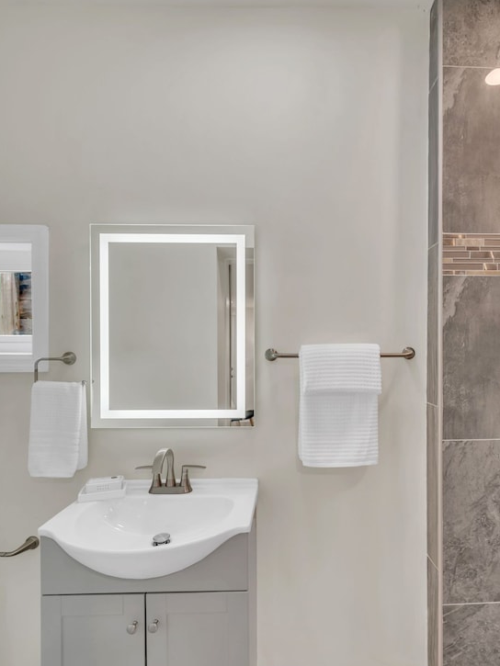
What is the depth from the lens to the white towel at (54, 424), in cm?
167.3
